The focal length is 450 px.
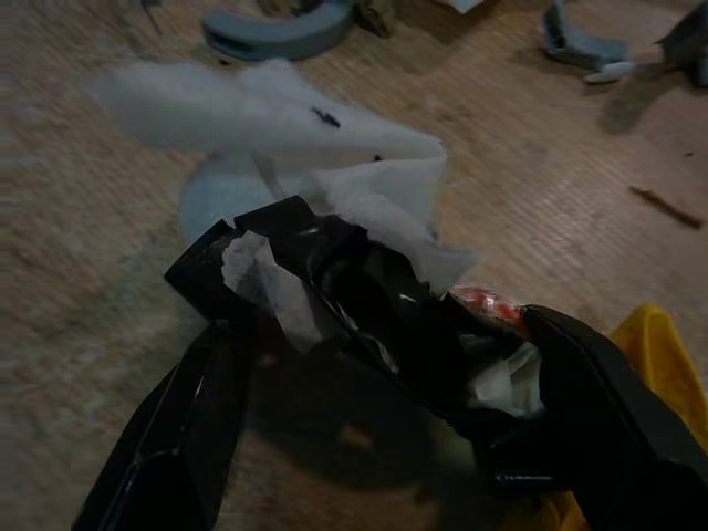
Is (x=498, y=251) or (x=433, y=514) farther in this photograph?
(x=498, y=251)

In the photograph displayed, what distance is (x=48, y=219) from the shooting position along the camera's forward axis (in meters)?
0.119

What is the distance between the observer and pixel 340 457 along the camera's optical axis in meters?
0.102

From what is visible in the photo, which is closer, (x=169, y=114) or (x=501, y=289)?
(x=169, y=114)

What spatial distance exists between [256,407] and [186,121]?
6.5 centimetres

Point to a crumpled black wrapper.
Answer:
[365, 300]

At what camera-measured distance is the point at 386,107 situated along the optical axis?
162 millimetres

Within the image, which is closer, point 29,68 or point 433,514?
point 433,514

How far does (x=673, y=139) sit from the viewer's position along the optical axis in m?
0.170

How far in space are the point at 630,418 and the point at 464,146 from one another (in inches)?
4.31

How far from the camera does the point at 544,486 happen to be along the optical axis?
0.087 m

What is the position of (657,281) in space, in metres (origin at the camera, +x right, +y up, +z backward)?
(0.094, -0.007, -0.138)

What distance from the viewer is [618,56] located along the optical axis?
0.595ft

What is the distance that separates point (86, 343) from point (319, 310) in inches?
2.36

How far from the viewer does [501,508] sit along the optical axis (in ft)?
0.323

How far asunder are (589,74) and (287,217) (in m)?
0.158

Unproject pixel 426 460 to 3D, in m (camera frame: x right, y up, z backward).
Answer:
(0.017, -0.047, -0.105)

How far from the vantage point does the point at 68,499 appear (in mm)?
91
